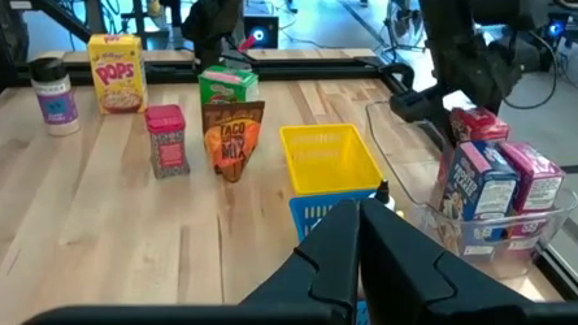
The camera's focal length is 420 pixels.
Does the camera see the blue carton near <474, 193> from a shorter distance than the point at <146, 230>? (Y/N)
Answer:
Y
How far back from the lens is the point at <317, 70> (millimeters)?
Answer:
896 millimeters
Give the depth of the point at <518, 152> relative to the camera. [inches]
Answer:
17.4 inches
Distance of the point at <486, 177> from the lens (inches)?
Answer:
15.9 inches
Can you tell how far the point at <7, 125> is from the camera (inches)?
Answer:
27.3 inches
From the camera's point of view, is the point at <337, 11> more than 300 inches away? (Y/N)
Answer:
N
